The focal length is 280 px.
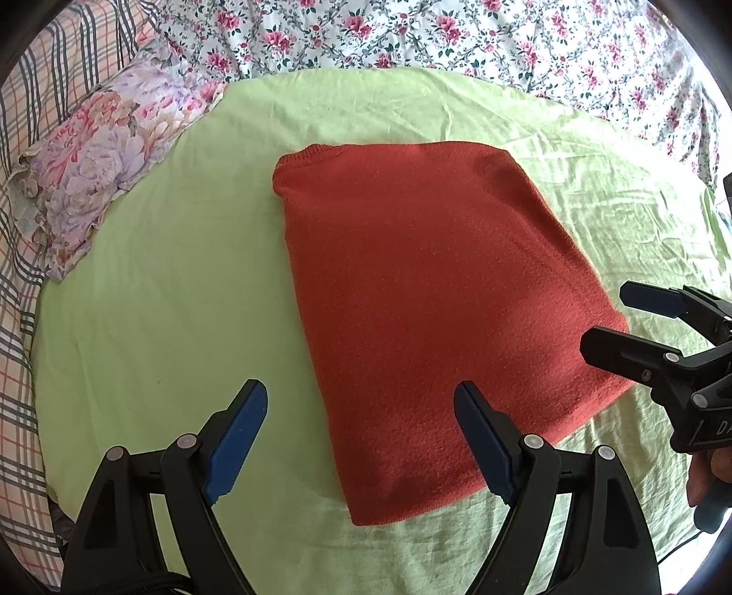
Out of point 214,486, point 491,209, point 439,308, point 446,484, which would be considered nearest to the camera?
point 214,486

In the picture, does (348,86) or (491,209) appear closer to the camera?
(491,209)

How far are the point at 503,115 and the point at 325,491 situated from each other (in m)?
0.493

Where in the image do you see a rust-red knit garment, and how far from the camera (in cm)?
(425, 298), 17.0 cm

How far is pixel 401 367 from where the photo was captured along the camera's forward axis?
15.5 centimetres

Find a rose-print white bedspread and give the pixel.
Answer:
[435,41]

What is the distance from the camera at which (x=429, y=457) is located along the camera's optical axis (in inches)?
5.31

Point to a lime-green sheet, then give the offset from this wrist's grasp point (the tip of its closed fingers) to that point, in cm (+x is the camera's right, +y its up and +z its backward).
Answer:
(174,284), offset (-17.5, 5.5, -9.3)

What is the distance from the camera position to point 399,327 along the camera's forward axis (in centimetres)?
16.4

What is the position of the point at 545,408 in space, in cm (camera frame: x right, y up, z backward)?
(11.4, -6.3, -13.9)

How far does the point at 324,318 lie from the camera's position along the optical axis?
0.171 m

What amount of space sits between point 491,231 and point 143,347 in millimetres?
305

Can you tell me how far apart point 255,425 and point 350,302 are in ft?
0.315

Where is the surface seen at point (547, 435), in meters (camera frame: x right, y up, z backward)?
(0.115, -0.080, -0.133)

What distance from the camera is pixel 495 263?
7.05 inches

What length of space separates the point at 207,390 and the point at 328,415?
99mm

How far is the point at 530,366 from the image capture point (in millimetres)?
150

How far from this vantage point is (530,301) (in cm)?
16.6

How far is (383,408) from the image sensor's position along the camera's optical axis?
0.146m
